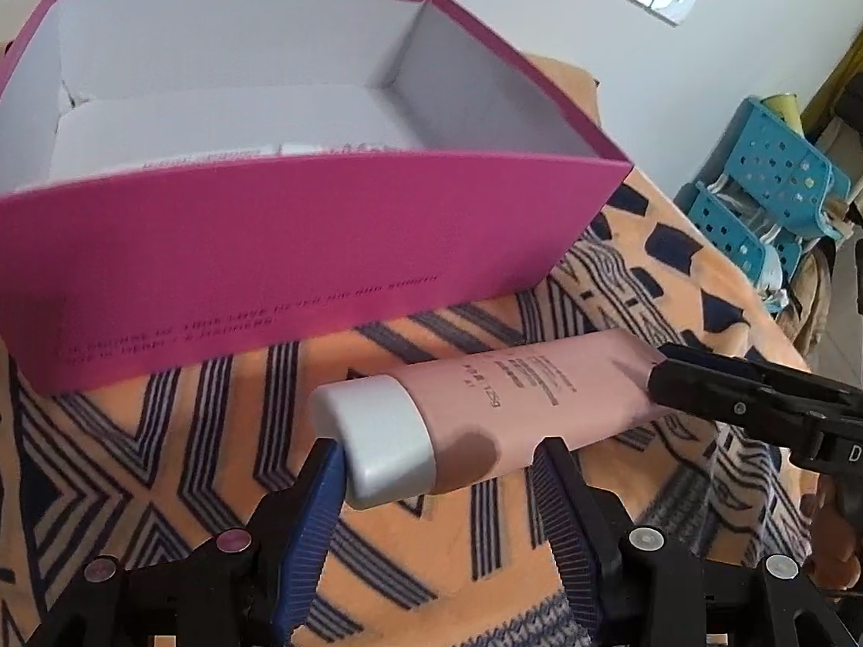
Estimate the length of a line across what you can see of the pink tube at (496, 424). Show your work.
Actual size ≈ 4.0 cm
Endpoints: (481, 354), (507, 474)
Size in pixels = √((507 − 481)² + (474 − 354)²) = 123 px
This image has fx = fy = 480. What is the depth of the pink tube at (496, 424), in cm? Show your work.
Distance from the camera = focal length × actual size ÷ size in pixels = 480 × 4.0 ÷ 123 = 15.6 cm
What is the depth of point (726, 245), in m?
0.770
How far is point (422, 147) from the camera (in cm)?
33.1
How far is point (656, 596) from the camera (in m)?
0.060
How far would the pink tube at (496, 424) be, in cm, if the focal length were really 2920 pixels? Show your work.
Distance from the camera = focal length × actual size ÷ size in pixels = 2920 × 4.0 ÷ 123 = 95.0 cm
